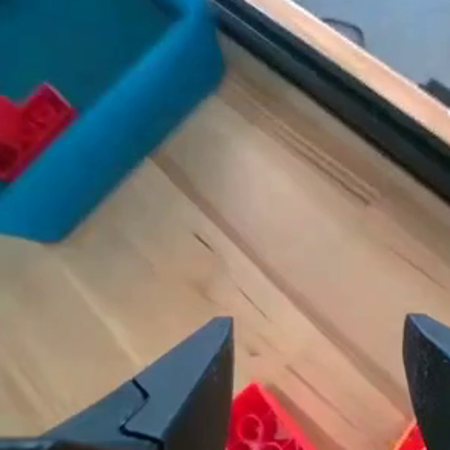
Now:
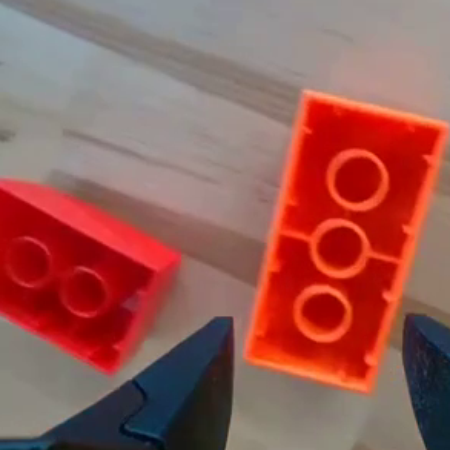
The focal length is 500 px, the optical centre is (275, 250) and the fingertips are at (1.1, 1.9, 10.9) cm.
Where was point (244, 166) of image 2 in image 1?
[371, 425]
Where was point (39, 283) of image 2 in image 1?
[251, 442]
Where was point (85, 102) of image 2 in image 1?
[300, 354]
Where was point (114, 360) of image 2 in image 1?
out of view
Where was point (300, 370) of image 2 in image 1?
out of view
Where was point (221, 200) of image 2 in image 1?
[354, 439]
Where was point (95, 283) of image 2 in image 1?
out of view
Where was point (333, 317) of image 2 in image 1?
out of view
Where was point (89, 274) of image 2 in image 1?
[277, 447]
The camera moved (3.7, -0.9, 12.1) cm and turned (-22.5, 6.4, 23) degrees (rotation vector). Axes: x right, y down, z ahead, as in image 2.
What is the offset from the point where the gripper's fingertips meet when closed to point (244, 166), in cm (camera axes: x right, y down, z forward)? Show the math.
Match in image 1: (371, 425)
Lens distortion: small
Without the rotation = (371, 425) rotated by (22.5, -6.4, -23) degrees = (331, 189)
Shift in x = 331 − 244 = 87 px
Pixels from centre = 331 − 275 = 56 px
Depth = (focal length × move right − pixels from centre × move ahead) ÷ shift = (500 × 3.7 − 56 × 12.1) ÷ 87 = (1850 − 677.6) ÷ 87 = 1172.4 ÷ 87 = 13.5 cm
Right of the camera = (x − centre x) × depth ÷ focal length = (244 − 275) × 13.5 ÷ 500 = -0.8 cm
Down from the camera = (y − centre y) × depth ÷ focal length = (166 − 250) × 13.5 ÷ 500 = -2.3 cm
Offset = (right, down, depth) − fingertips = (-0.8, -2.3, 13.5) − (1.1, 1.9, 10.9) = (-1.9, -4.2, 2.6) cm
Between the fingers? no
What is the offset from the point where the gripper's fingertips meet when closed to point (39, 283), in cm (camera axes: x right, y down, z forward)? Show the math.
Match in image 1: (251, 442)
Lens distortion: small
Without the rotation = (251, 442) rotated by (22.5, -6.4, -23) degrees = (234, 247)
Shift in x = 234 − 39 = 195 px
Pixels from centre = 234 − 275 = -41 px
Depth = (focal length × move right − pixels from centre × move ahead) ÷ shift = (500 × 3.7 − (-41) × 12.1) ÷ 195 = (1850 − (-496.1)) ÷ 195 = 2346.1 ÷ 195 = 12.0 cm
Right of the camera = (x − centre x) × depth ÷ focal length = (39 − 275) × 12.0 ÷ 500 = -5.7 cm
Down from the camera = (y − centre y) × depth ÷ focal length = (283 − 250) × 12.0 ÷ 500 = 0.8 cm
Offset = (right, down, depth) − fingertips = (-5.7, 0.8, 12.0) − (1.1, 1.9, 10.9) = (-6.8, -1.1, 1.1) cm
Between the fingers? no
